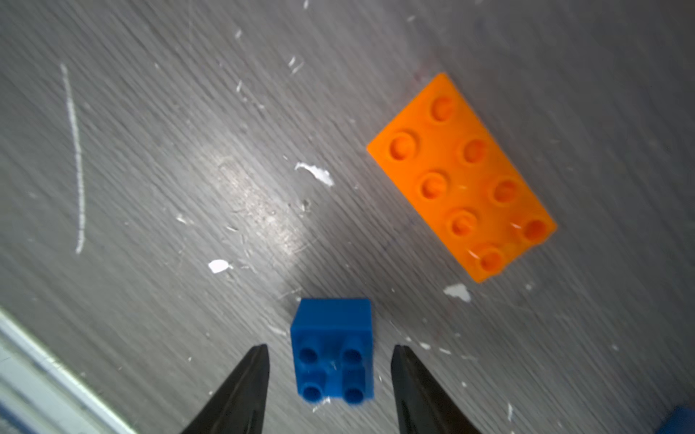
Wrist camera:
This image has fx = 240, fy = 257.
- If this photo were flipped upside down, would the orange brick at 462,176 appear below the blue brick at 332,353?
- Yes
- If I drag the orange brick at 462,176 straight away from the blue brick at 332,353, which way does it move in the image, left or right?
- Right
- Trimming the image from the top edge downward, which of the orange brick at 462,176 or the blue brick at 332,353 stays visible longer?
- The blue brick
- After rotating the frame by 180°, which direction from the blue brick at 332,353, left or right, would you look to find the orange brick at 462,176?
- Left
